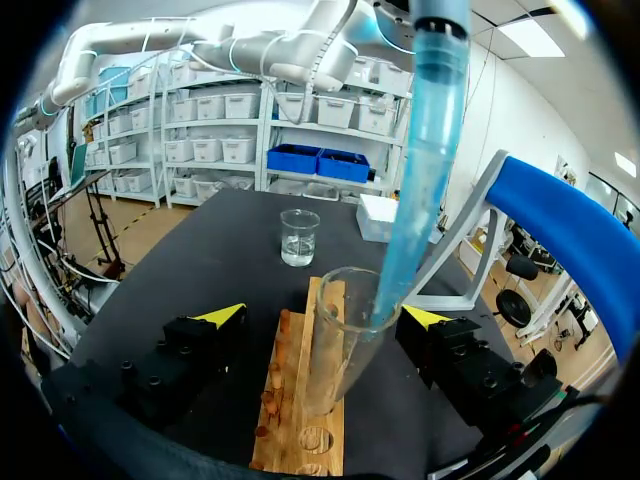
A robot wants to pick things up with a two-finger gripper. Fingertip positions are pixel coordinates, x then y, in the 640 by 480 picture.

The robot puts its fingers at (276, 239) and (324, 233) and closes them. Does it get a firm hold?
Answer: Yes

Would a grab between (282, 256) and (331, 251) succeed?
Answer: No

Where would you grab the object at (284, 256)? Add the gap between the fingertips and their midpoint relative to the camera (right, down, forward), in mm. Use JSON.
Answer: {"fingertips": [[273, 231], [323, 236]], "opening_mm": 87, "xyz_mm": [-44, 0, 360]}

